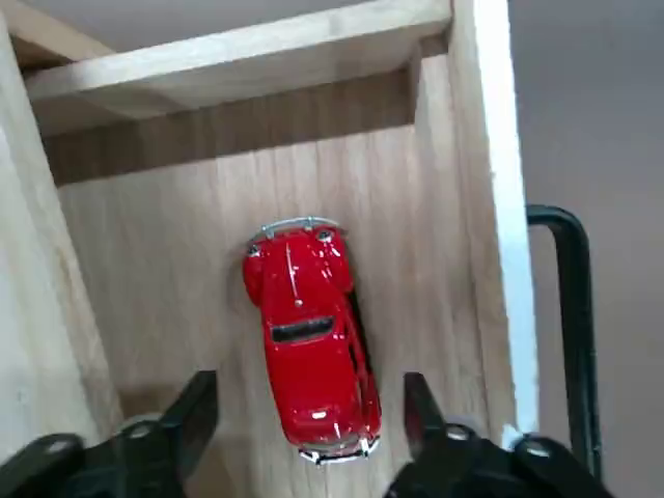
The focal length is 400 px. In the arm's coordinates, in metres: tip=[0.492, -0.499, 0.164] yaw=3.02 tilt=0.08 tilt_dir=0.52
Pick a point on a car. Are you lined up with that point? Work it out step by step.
Car: pixel (296, 267)
Going straight down, the gripper lands at: (317, 366)
Offset right in the picture ≈ -0.009 m
Offset up in the picture ≈ 0.041 m
Picture right, in the arm's axes = (cos(yaw), sin(yaw)) = (cos(3.02), sin(3.02)) = (-0.993, 0.121)
Picture up, in the arm's axes = (-sin(yaw), cos(yaw)) = (-0.121, -0.993)
Move = offset right × picture right + offset up × picture up = -0.009 × (-0.993, 0.121) + 0.041 × (-0.121, -0.993) = (0.004, -0.042) m
New position = tip + move = (0.492, -0.499) + (0.004, -0.042) = (0.496, -0.541) m
Distance to move = √(0.004² + (-0.042)²) = 0.042 m
Lined up (within 0.02 m)? 0.042 ≥ 0.02, so no
